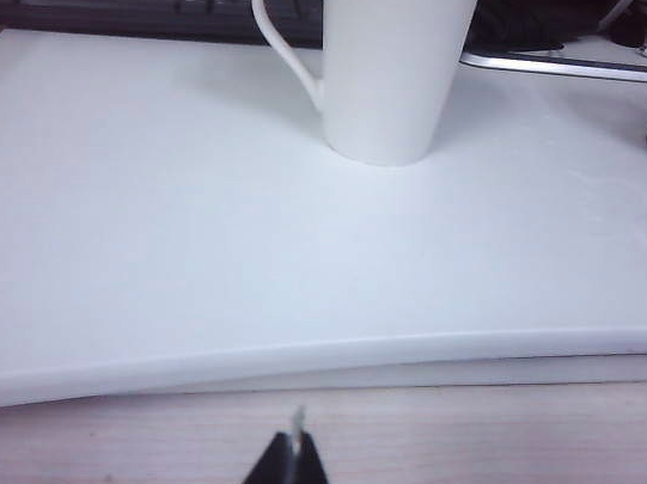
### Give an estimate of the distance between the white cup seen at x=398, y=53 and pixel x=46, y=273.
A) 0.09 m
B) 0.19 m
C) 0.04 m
B

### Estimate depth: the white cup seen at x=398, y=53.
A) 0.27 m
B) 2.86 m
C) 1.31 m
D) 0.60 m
A

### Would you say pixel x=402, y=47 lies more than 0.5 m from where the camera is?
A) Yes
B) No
B

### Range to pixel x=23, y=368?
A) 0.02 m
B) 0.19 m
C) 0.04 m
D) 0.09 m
B

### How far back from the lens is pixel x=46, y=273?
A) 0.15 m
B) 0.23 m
B

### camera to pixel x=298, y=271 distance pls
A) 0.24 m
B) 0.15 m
A

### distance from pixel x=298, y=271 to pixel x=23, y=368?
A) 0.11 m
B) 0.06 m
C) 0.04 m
A

